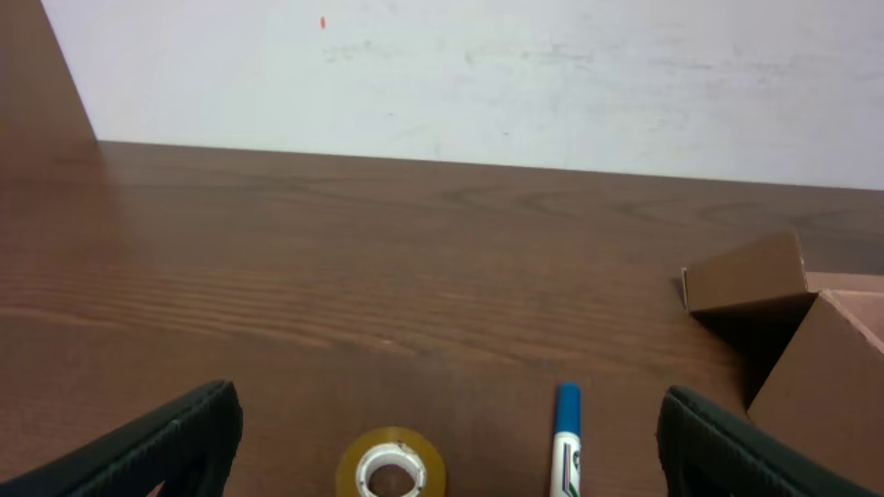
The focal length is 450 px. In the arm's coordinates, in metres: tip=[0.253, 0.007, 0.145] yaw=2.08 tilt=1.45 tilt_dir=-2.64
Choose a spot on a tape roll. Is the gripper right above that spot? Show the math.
Tape roll: at (394, 446)
Where the gripper would land: below the image
Gap right in the image ~ -0.022 m
Gap up in the image ~ 0.081 m
Image right, in the arm's axes = (cos(yaw), sin(yaw)) = (cos(2.08), sin(2.08)) = (-0.487, 0.873)
Image up, in the arm's axes = (-sin(yaw), cos(yaw)) = (-0.873, -0.487)
Move = gap right * image right + gap up * image up = -0.022 * (-0.487, 0.873) + 0.081 * (-0.873, -0.487) = (-0.060, -0.059) m
Target = tip + move = (0.253, 0.007) + (-0.060, -0.059) = (0.193, -0.052) m
Distance to move = sqrt((-0.060)**2 + (-0.059)**2) = 0.084 m
Lined up (within 0.02 m)? 0.084 >= 0.02, so no
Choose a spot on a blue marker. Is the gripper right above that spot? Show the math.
Blue marker: at (567, 441)
Where the gripper would land: below the image
Gap right in the image ~ 0.073 m
Gap up in the image ~ 0.088 m
Image right, in the arm's axes = (cos(yaw), sin(yaw)) = (cos(2.08), sin(2.08)) = (-0.487, 0.873)
Image up, in the arm's axes = (-sin(yaw), cos(yaw)) = (-0.873, -0.487)
Move = gap right * image right + gap up * image up = 0.073 * (-0.487, 0.873) + 0.088 * (-0.873, -0.487) = (-0.112, 0.021) m
Target = tip + move = (0.253, 0.007) + (-0.112, 0.021) = (0.141, 0.028) m
Distance to move = sqrt((-0.112)**2 + 0.021**2) = 0.114 m
Lined up (within 0.02 m)? 0.114 >= 0.02, so no
